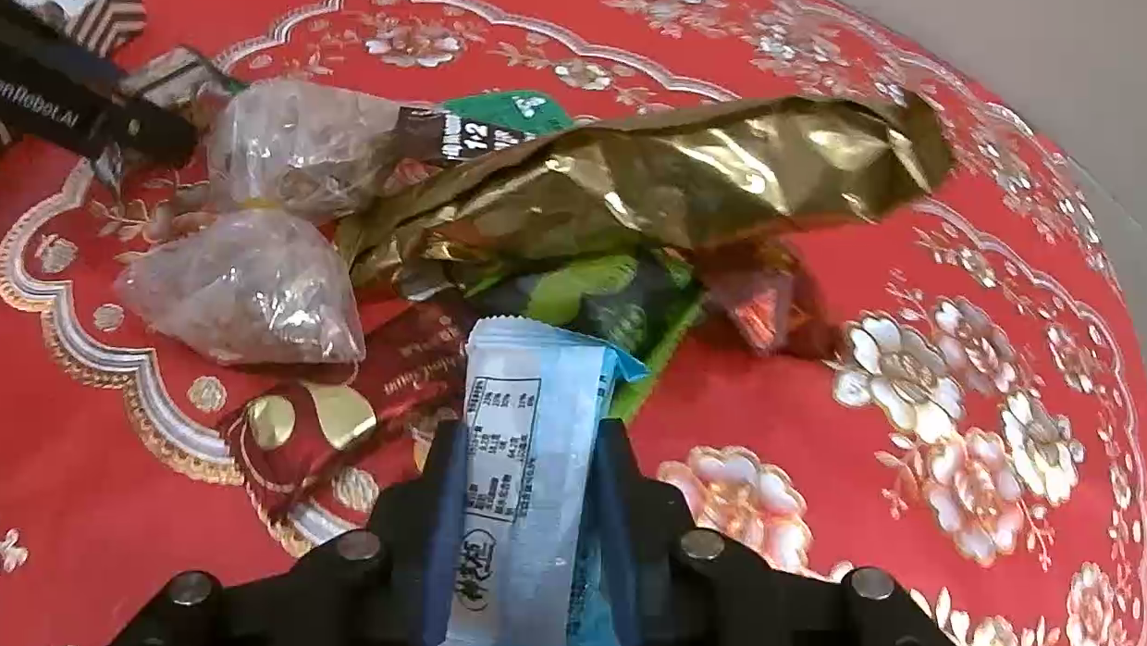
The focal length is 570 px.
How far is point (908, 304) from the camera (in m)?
0.21
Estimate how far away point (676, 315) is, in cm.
15.2
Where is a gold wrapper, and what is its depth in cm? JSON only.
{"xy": [702, 177], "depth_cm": 12.9}
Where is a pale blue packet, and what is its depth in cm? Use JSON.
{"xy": [533, 620], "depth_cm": 9.9}
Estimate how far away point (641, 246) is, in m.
0.15
